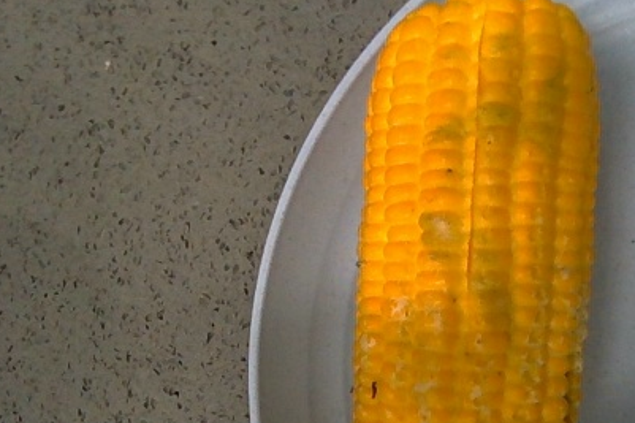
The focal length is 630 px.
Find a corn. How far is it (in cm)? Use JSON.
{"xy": [477, 230], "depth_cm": 11.7}
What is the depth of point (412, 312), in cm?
12.0
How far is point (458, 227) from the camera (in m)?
0.12
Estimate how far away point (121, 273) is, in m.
0.21
